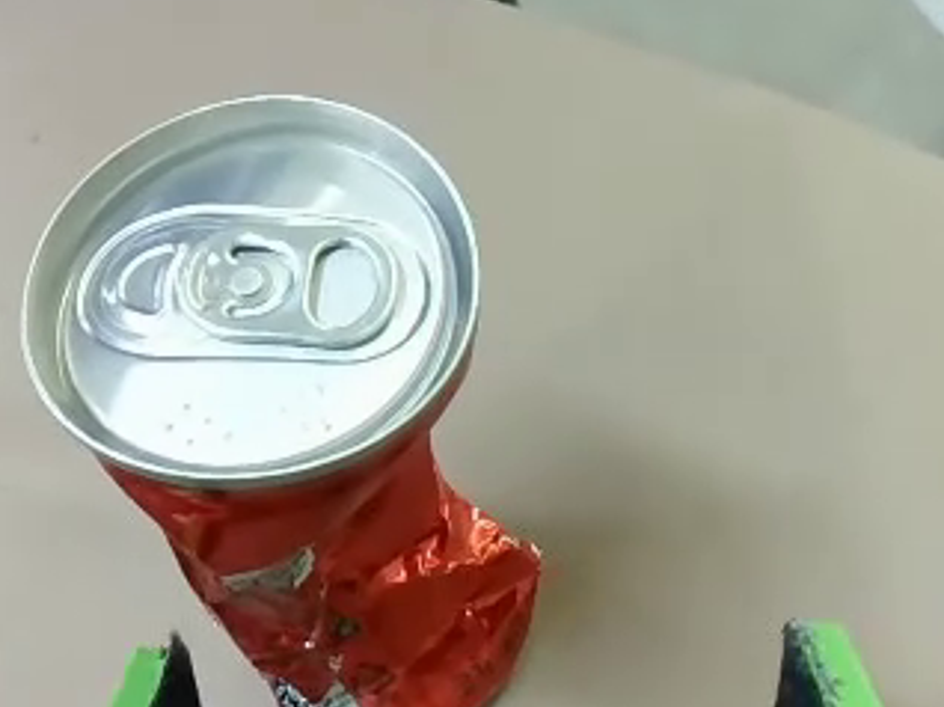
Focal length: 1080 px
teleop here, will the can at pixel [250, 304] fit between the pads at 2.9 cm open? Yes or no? No
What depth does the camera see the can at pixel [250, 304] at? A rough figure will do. Around 11 cm
